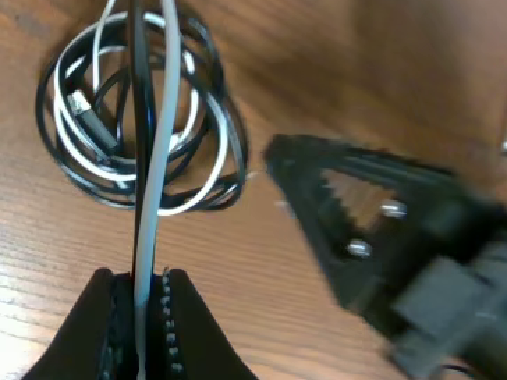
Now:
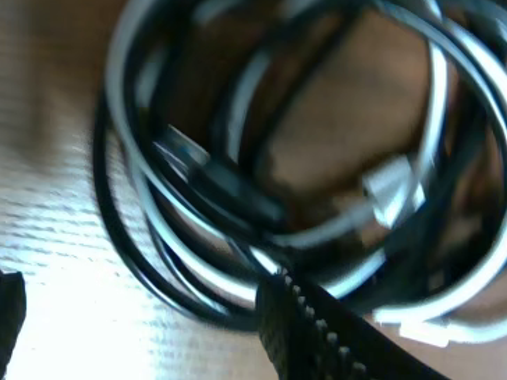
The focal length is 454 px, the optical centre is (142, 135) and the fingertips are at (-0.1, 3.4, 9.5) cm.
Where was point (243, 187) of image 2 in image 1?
[106, 130]
